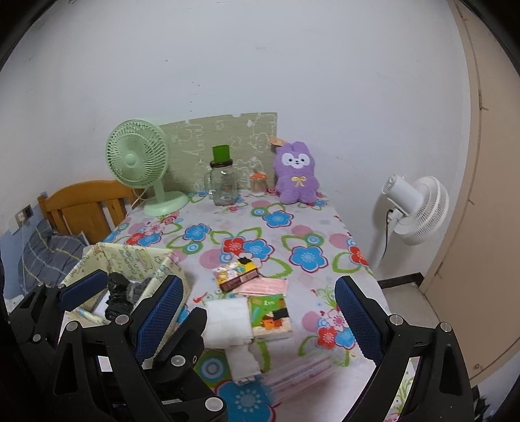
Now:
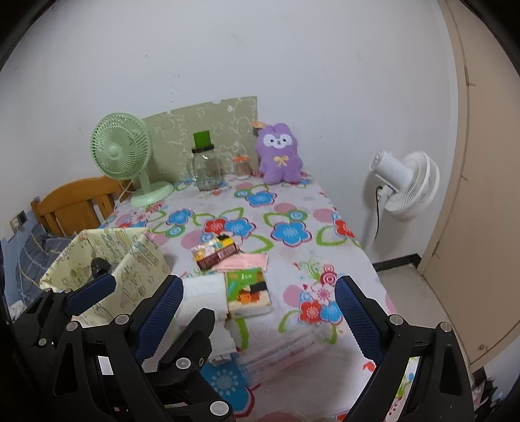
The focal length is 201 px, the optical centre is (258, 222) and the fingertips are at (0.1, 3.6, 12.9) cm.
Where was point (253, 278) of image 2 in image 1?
[276, 304]
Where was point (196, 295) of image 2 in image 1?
[221, 320]
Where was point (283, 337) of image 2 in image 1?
[302, 360]
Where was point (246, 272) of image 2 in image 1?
[268, 298]
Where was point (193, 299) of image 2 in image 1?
[218, 324]
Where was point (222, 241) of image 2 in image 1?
[244, 264]
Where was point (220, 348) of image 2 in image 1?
[246, 371]
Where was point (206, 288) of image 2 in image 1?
[231, 313]
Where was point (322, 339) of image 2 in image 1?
[337, 362]
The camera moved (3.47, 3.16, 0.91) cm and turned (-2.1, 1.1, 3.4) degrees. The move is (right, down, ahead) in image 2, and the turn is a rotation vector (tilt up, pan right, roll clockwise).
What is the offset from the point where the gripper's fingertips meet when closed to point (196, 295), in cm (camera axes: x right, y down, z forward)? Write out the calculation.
In image 1: (221, 320)
Lens distortion: too large to triangulate
Depth ≈ 24.8 cm
Right of the camera ≈ -8.3 cm
Down from the camera ≈ 9.9 cm
From the fingertips = (right, down, depth) − fingertips = (-8.3, 9.9, 24.8) − (0.1, 3.6, 12.9) = (-8.4, 6.3, 11.9) cm
Would closing now pinch that exact spot? no
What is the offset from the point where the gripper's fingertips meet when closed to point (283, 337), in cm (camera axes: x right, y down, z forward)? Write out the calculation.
In image 1: (302, 360)
Lens distortion: too large to triangulate
Depth ≈ 21.1 cm
Right of the camera ≈ 3.0 cm
Down from the camera ≈ 13.8 cm
From the fingertips = (right, down, depth) − fingertips = (3.0, 13.8, 21.1) − (0.1, 3.6, 12.9) = (2.9, 10.2, 8.2) cm
Would closing now pinch that exact spot? no
